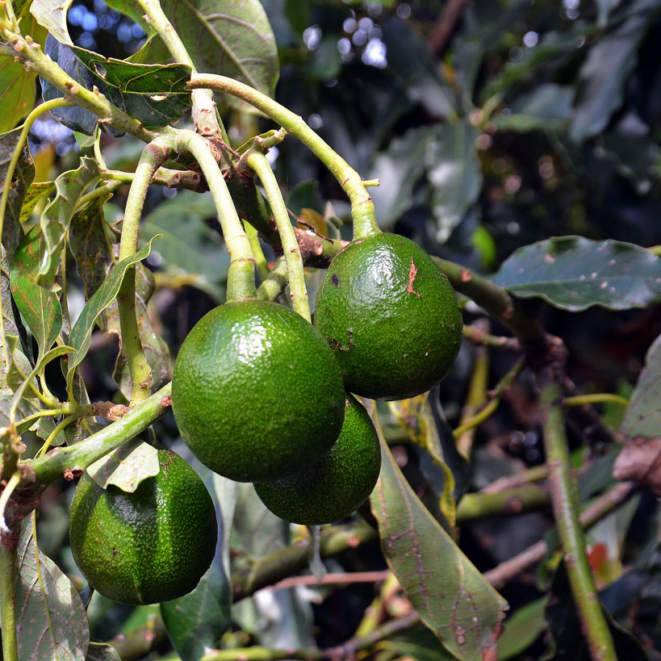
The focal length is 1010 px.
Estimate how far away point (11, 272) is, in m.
0.503
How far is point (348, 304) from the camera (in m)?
0.448
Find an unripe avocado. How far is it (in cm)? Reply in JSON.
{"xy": [257, 391], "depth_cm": 40.1}
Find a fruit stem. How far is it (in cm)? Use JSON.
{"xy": [129, 279], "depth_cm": 44.7}
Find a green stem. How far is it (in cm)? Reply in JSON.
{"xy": [27, 470], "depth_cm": 39.7}
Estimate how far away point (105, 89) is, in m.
0.484
